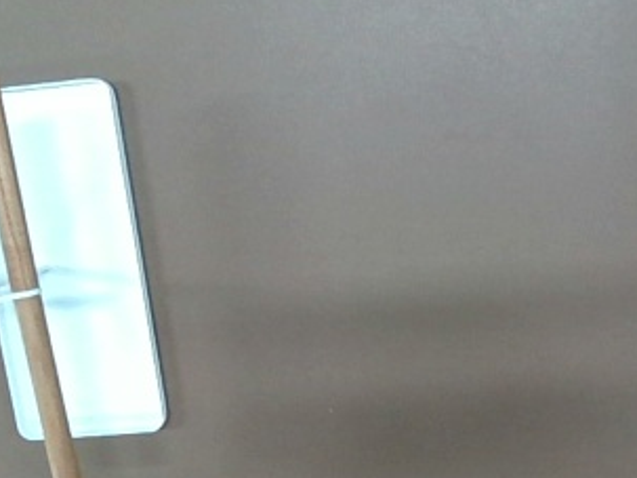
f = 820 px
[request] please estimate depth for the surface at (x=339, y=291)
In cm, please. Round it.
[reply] From the viewpoint of this photo, the surface at (x=339, y=291) is 55 cm away.
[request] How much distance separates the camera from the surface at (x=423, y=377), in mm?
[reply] The surface at (x=423, y=377) lies at roughly 552 mm from the camera.
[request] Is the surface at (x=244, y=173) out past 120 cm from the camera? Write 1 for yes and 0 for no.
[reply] 0
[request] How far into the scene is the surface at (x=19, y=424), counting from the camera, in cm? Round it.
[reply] The depth of the surface at (x=19, y=424) is 61 cm.
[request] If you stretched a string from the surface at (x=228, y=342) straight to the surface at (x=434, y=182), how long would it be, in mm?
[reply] Measured point to point, the surface at (x=228, y=342) and the surface at (x=434, y=182) are 180 mm apart.
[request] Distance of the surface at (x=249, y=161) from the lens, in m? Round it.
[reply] The camera sees the surface at (x=249, y=161) at a depth of 0.55 m.
